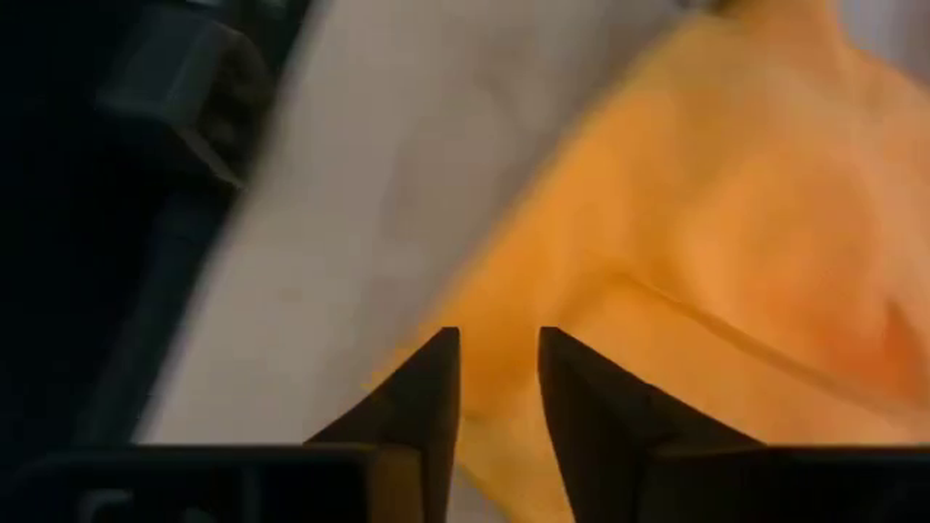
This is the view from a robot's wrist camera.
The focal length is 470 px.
gripper advance to level with the orange towel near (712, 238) (centimetres): 8.6
end effector lateral offset to the orange towel (centimetres; count right as positive): 9.1
